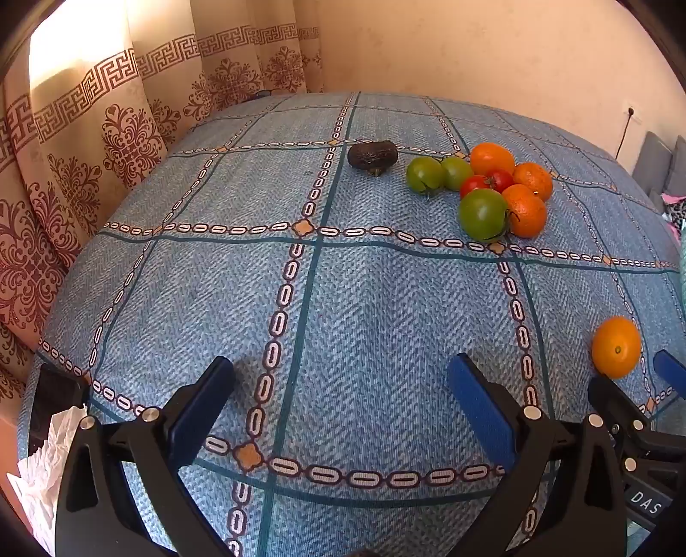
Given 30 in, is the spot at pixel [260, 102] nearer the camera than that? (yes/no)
yes
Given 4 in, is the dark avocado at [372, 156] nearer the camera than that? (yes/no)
no
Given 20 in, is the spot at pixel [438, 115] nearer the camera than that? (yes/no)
yes
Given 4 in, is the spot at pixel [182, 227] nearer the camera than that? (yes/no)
no
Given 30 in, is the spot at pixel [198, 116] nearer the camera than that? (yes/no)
yes
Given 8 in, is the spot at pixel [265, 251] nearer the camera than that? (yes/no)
yes
